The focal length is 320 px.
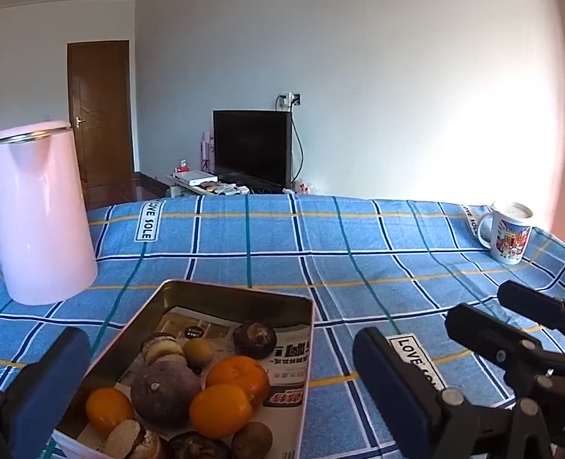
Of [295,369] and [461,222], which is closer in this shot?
[295,369]

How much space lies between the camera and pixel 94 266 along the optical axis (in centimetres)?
37.4

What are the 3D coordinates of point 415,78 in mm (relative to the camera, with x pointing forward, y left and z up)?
(1243, -634, 670)

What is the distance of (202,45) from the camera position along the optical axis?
240.5cm

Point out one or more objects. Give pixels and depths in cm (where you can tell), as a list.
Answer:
- table (359,258): 47.7 cm
- printed mug (508,232)
- purple round fruit (165,394): 17.4 cm
- pink metal tin (284,315): 30.4 cm
- tall pink kettle (38,214): 27.6 cm

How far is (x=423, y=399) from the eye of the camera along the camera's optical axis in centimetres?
7.1

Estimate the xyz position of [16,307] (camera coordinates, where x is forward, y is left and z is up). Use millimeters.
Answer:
(277, 316, -95)

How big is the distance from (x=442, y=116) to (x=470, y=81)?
212mm

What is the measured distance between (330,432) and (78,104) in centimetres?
450.2

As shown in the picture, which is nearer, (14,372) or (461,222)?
(14,372)

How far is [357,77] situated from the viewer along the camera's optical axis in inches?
57.85

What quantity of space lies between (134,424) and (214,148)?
7.571 feet

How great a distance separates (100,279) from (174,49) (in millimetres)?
3218

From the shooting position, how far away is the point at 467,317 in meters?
0.130

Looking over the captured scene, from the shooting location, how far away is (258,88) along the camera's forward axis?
2.036 m

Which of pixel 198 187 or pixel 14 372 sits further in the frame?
pixel 198 187

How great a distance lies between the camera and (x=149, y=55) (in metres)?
3.280

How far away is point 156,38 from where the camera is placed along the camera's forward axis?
3041 mm
